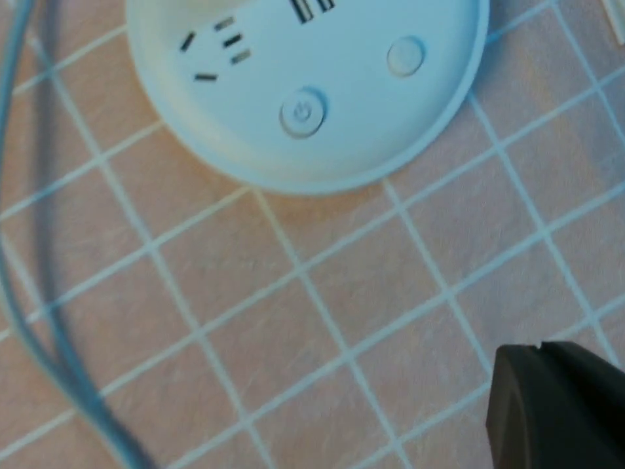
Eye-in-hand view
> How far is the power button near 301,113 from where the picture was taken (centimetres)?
21.0 centimetres
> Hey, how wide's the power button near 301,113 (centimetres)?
1.6 centimetres
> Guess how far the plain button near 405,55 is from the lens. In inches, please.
8.4 inches
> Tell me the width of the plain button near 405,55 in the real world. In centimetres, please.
1.3 centimetres
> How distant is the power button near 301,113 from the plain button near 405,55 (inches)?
1.7 inches
